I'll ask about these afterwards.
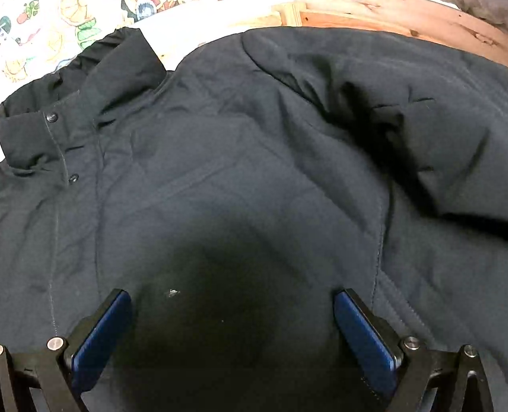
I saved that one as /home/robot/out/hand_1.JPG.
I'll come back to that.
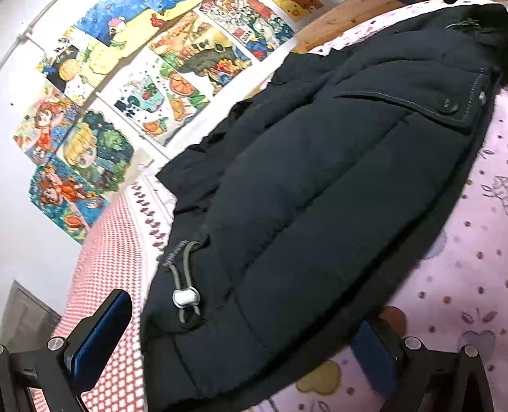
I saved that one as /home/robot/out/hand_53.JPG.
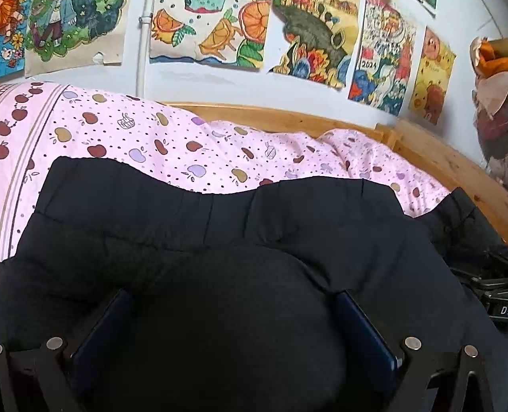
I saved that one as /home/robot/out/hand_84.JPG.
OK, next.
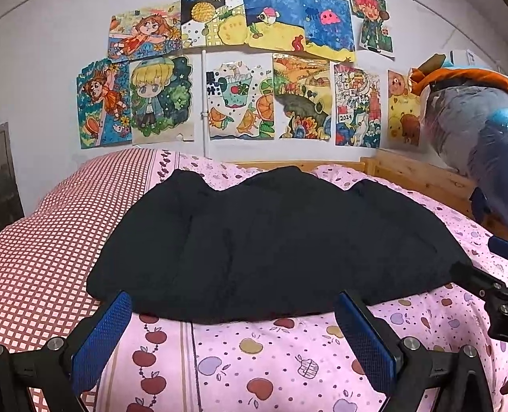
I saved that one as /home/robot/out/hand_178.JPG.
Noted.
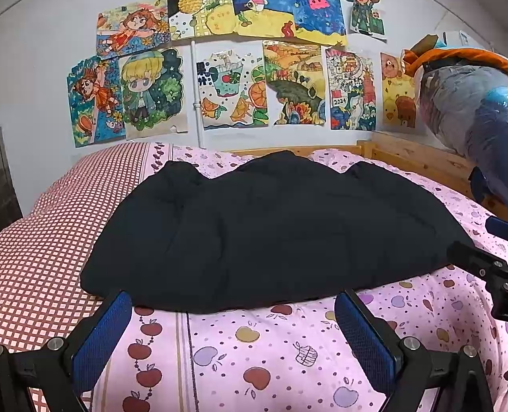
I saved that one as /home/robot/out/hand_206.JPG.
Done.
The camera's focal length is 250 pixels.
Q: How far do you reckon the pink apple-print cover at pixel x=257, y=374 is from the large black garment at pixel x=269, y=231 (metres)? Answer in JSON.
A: {"value_m": 0.127}
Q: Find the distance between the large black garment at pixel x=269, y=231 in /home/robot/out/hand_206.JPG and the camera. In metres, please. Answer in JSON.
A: {"value_m": 0.229}
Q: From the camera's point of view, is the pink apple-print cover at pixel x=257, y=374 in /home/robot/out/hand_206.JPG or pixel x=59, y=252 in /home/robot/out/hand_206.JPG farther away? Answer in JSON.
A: {"value": "pixel x=59, y=252 in /home/robot/out/hand_206.JPG"}
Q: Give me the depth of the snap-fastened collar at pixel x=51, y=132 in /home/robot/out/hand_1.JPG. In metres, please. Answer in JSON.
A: {"value_m": 0.212}
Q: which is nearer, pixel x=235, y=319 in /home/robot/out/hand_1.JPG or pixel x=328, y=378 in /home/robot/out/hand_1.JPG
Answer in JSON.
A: {"value": "pixel x=328, y=378 in /home/robot/out/hand_1.JPG"}
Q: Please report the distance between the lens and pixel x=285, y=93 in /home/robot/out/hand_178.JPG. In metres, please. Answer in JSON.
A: {"value_m": 0.922}
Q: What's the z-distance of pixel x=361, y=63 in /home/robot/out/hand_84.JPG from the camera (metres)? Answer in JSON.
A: {"value_m": 0.578}
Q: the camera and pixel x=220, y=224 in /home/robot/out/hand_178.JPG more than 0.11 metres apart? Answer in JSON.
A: {"value": true}
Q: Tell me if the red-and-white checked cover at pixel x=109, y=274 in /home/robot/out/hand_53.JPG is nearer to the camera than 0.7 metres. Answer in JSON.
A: {"value": true}
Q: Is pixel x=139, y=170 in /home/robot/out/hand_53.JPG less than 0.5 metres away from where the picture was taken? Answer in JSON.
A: {"value": false}
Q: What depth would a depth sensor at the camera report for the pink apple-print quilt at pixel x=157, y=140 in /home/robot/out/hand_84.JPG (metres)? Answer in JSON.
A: {"value_m": 0.257}
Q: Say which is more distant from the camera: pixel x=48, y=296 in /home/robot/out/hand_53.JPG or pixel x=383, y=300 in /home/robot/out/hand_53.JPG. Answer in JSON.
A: {"value": "pixel x=48, y=296 in /home/robot/out/hand_53.JPG"}
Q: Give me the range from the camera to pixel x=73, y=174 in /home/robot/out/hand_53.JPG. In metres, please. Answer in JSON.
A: {"value_m": 0.788}
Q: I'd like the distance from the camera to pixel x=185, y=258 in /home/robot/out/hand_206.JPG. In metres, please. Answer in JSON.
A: {"value_m": 0.206}
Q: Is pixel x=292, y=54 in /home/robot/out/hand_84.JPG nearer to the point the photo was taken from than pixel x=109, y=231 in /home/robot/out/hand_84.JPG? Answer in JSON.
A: {"value": false}
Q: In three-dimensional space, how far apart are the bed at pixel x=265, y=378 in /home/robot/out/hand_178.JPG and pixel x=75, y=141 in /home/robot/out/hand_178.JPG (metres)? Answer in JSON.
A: {"value_m": 1.095}
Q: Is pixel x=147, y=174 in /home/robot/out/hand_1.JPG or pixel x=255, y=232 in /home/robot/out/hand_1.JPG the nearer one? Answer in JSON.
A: {"value": "pixel x=255, y=232 in /home/robot/out/hand_1.JPG"}
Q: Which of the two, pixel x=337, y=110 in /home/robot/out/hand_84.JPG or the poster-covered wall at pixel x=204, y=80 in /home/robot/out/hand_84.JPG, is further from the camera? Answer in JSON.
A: {"value": "pixel x=337, y=110 in /home/robot/out/hand_84.JPG"}
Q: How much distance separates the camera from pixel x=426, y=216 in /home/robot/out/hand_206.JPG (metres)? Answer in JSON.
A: {"value_m": 0.296}
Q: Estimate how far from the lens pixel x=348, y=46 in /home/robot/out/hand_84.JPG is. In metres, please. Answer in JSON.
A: {"value_m": 0.539}
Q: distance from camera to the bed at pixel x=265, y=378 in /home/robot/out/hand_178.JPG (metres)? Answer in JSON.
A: {"value_m": 0.154}
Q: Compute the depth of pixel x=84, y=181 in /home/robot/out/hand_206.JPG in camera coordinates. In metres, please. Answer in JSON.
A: {"value_m": 0.394}
